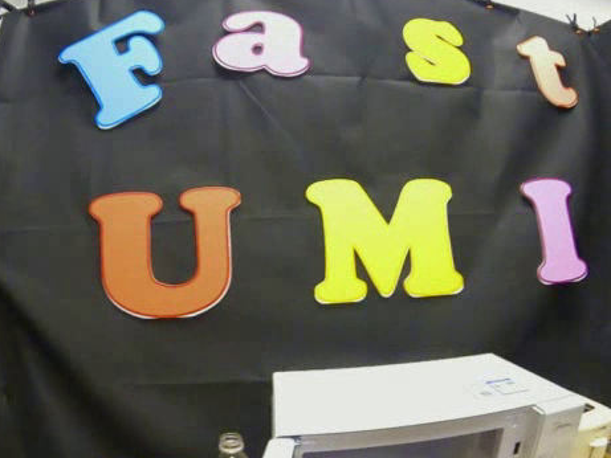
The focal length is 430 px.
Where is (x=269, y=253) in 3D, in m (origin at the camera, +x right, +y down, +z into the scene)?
(-0.069, 0.054, 0.820)

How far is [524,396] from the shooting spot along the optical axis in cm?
43.5

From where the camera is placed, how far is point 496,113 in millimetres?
962

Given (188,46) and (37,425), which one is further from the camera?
(188,46)

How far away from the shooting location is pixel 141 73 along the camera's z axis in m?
0.840

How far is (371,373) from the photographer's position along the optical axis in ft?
1.900

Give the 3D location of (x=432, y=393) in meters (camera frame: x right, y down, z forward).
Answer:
(0.167, 0.225, 0.478)

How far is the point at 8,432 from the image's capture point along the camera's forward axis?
59.7 cm

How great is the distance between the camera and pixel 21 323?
0.681 m

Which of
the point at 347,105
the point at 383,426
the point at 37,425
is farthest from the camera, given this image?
the point at 347,105

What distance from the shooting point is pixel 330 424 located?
0.400 metres

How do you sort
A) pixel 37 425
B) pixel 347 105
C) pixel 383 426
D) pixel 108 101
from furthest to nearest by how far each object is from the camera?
pixel 347 105 > pixel 108 101 > pixel 37 425 > pixel 383 426

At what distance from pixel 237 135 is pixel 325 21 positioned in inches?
16.57

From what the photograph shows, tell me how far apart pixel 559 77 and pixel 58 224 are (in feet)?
4.528

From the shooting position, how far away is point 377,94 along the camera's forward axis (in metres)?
0.926

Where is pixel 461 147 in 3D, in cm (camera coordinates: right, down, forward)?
(37.0, -22.6, 94.0)

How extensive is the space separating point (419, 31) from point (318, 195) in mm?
599

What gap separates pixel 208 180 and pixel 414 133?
472 millimetres

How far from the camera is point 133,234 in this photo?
76.6 centimetres

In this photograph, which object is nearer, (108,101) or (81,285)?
(81,285)

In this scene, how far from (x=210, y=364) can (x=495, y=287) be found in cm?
64.1

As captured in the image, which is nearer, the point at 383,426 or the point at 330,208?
the point at 383,426

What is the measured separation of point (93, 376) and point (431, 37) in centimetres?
119.8
